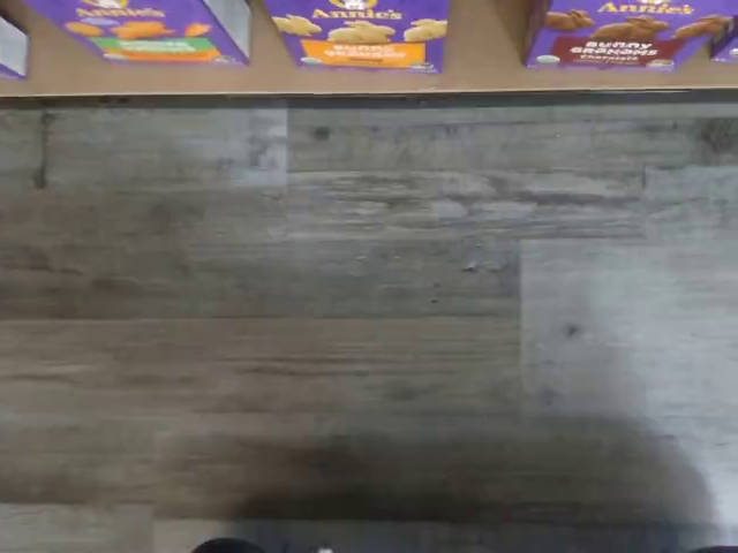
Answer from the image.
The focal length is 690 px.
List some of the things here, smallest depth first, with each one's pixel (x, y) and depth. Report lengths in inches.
1. purple snack box: [647, 35], 21.9 in
2. purple snack box: [394, 35], 22.2 in
3. purple snack box: [213, 31], 22.9 in
4. purple snack box: [16, 60], 26.3 in

